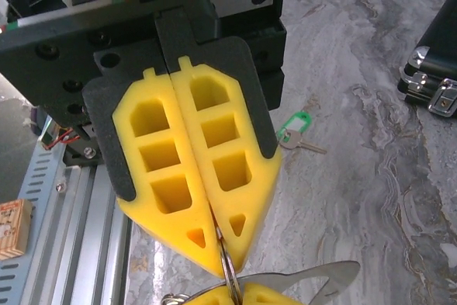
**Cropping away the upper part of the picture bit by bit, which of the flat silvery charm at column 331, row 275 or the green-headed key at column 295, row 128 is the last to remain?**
The flat silvery charm.

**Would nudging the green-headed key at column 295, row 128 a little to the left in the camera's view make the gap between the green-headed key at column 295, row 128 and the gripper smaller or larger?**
Smaller.

